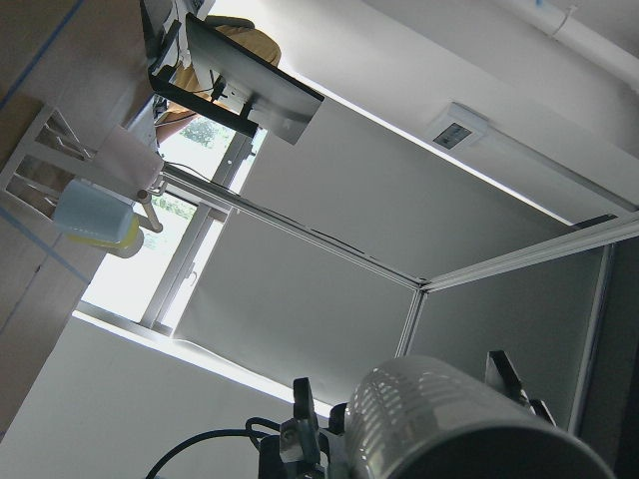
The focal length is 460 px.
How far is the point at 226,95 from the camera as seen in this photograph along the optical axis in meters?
1.227

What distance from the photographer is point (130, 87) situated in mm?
895

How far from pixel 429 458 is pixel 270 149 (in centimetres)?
264.7

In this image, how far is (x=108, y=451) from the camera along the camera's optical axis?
2.201 m

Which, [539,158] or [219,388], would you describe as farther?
[539,158]

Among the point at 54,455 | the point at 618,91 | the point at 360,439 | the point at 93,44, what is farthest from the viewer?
the point at 618,91

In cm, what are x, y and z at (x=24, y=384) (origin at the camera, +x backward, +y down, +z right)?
(-109.0, 33.7, -69.7)

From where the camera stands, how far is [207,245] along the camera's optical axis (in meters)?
2.734

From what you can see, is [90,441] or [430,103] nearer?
[90,441]

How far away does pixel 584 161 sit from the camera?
2.605 metres

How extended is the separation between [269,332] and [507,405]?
2.367 meters

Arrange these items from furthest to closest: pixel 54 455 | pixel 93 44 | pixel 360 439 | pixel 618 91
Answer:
pixel 618 91 > pixel 54 455 > pixel 93 44 > pixel 360 439

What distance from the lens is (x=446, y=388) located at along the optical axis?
0.801 ft

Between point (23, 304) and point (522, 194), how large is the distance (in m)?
2.918

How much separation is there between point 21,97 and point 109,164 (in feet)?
0.423

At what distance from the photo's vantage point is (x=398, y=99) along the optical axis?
2.686 meters

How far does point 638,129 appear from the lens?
2.443m

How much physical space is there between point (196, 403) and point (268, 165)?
137.4cm

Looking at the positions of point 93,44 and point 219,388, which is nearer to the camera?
point 93,44

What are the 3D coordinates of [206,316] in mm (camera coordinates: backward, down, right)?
(-2481, 399, -608)

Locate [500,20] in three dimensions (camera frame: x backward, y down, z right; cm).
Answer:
(-231.8, -111.0, 90.4)

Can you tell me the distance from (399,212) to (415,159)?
0.374 metres

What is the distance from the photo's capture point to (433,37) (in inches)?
86.71
